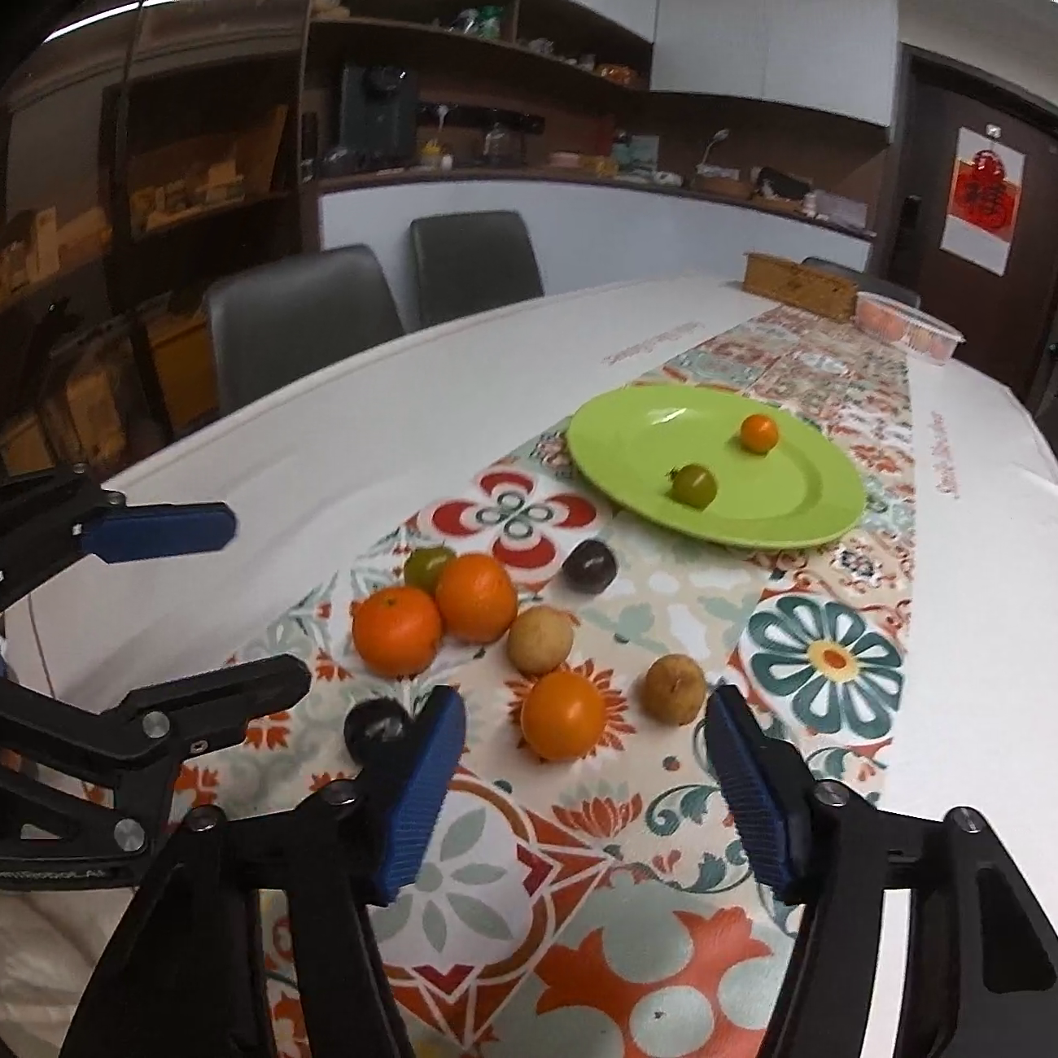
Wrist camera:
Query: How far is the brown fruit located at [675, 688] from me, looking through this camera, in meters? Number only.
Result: 0.19
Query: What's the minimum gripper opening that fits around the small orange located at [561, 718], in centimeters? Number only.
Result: 3
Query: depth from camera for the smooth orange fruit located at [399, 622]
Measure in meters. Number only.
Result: 0.19
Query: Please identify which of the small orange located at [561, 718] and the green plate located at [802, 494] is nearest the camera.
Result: small orange
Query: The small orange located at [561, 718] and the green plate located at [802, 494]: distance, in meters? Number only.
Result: 0.25
